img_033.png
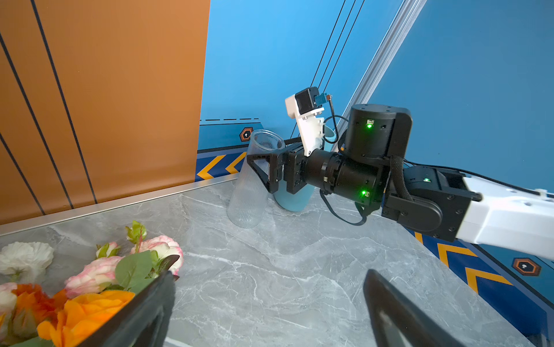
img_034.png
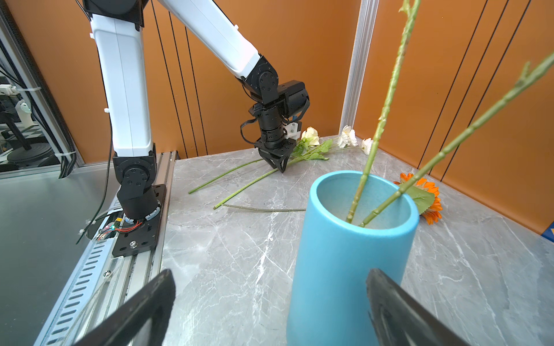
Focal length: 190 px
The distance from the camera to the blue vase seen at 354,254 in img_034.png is 11.9 cm.
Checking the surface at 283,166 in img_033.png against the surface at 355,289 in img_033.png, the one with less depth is the surface at 283,166 in img_033.png.
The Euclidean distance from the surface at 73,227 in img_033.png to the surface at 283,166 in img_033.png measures 38.2 cm.
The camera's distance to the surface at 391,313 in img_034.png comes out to 7.5 cm.
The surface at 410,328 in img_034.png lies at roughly 6.5 cm from the camera.
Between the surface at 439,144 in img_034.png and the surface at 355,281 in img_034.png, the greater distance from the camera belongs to the surface at 439,144 in img_034.png.
